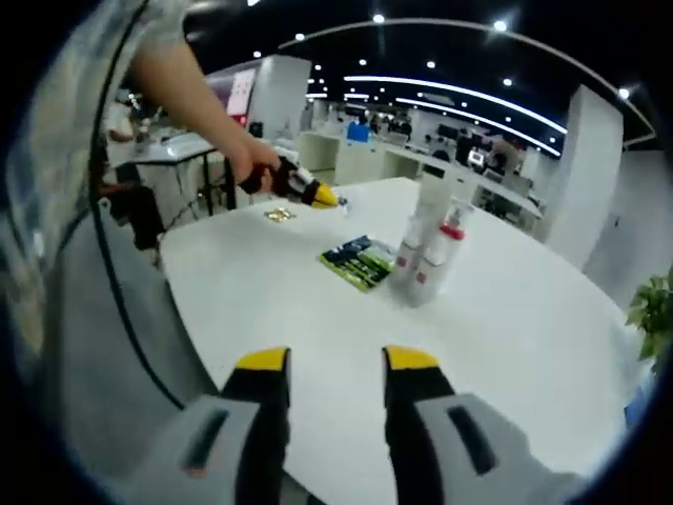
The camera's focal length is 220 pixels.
A string stretched from the surface at (358, 428) to the surface at (308, 264) would measure 273 mm.
In this image, the surface at (317, 253) is behind the surface at (361, 412) by roughly 232 mm.
In this image, the depth of the surface at (308, 264) is roughly 381 mm.
Between the surface at (351, 158) and the surface at (488, 287), the one closer to the camera is the surface at (488, 287).
The camera's distance to the surface at (358, 428) comes out to 165 mm.
Seen from the camera, the surface at (227, 204) lies at a depth of 780 mm.
